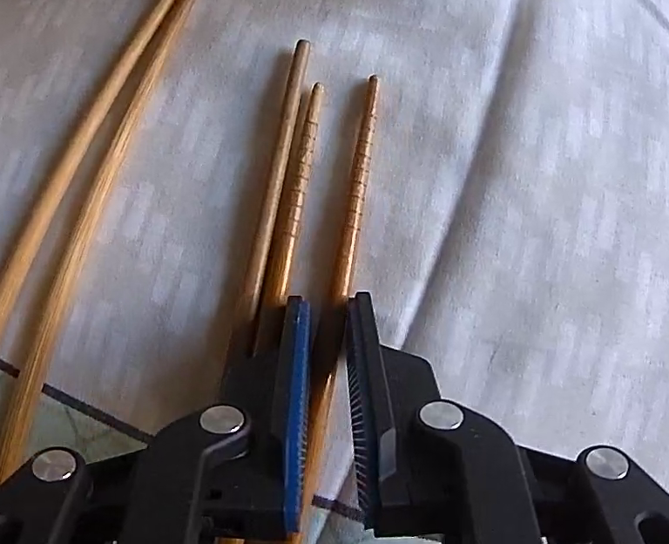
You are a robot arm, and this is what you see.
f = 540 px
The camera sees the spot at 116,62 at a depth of 14 cm.
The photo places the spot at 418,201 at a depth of 14 cm.
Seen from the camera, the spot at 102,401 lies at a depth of 13 cm.
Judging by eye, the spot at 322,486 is 13 cm from the camera.
